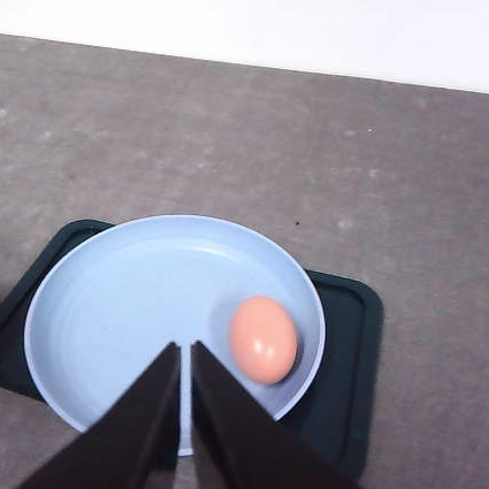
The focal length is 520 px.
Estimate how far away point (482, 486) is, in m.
0.30
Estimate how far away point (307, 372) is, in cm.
32.1
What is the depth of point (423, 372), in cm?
35.3
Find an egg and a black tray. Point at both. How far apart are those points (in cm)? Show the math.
Egg: at (264, 339), depth ≈ 32.2 cm
Black tray: at (330, 418), depth ≈ 32.7 cm
Offset across the image ≈ 6.5 cm
Depth offset = 32.7 − 32.2 = 0.5 cm
Straight-line distance = √(offset across the image² + depth offset²) = √(6.5² + 0.5²) = 6.5 cm
